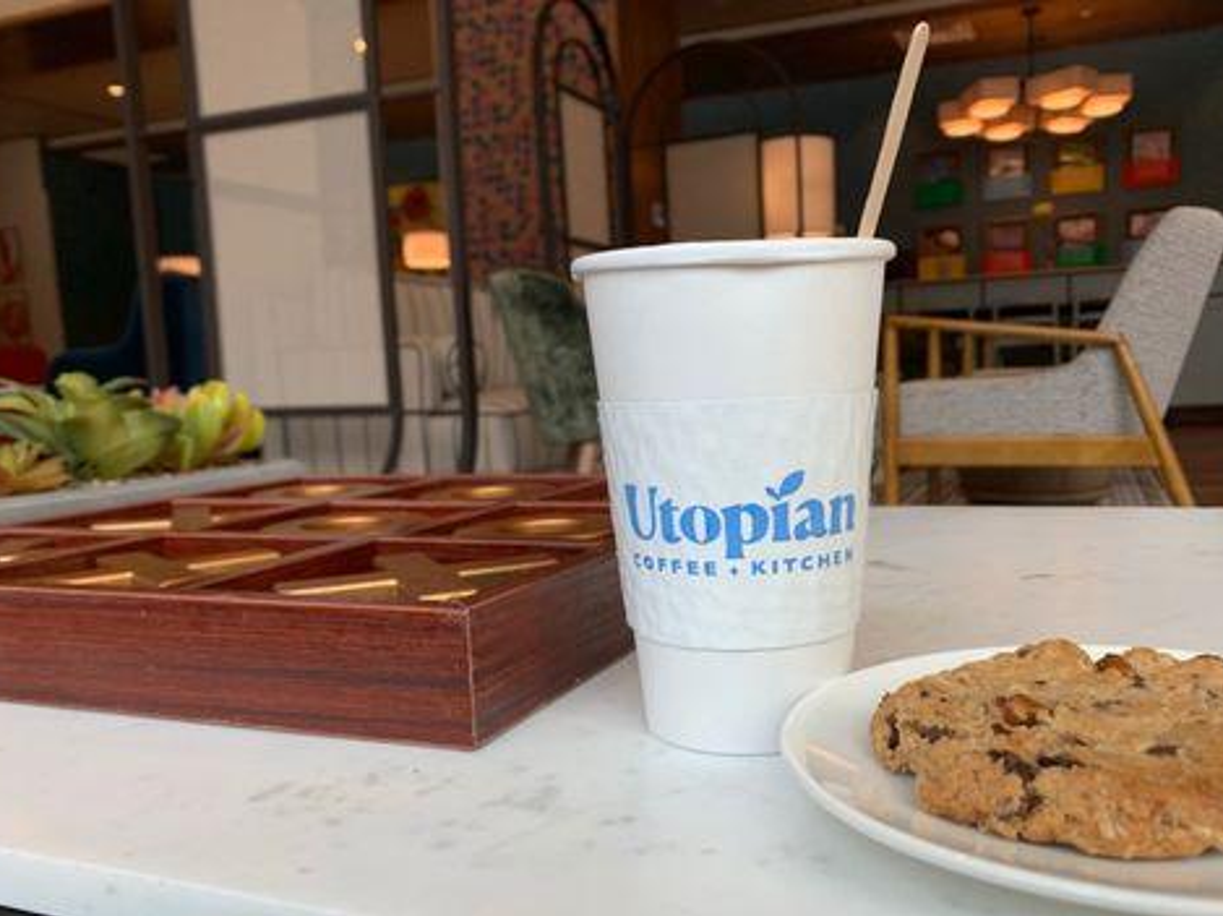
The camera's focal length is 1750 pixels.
Q1. What depth does the camera see the white paper coffee cup at?
A1. Approximately 46.9 cm

Q2. What depth does the camera see the surface at column 713, row 857 at?
A2. Approximately 45.1 cm

Q3. What depth does the camera see the surface at column 820, row 515 at?
A3. Approximately 47.5 cm

Q4. What depth does the camera see the surface at column 207, row 708 at?
A4. Approximately 50.6 cm

Q5. What depth does the camera see the surface at column 254, row 705 at?
A5. Approximately 50.3 cm

